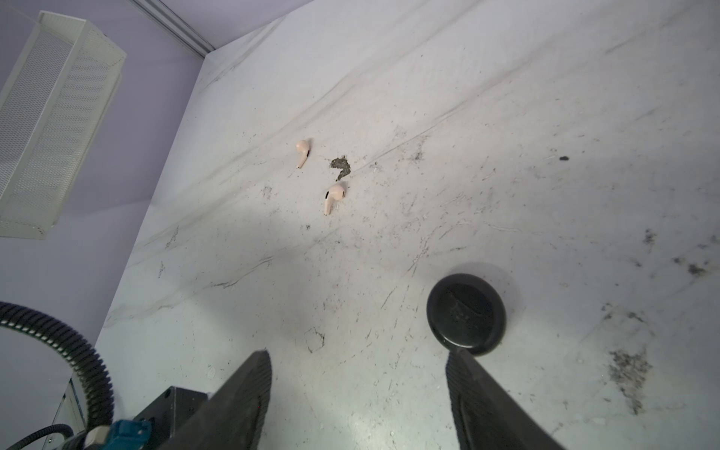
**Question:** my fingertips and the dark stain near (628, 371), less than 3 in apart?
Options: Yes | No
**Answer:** No

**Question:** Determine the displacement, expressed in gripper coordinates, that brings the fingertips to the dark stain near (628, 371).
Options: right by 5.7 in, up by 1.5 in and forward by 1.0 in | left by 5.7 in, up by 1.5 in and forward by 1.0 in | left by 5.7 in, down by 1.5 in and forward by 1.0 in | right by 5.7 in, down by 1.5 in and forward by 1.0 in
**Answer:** right by 5.7 in, down by 1.5 in and forward by 1.0 in

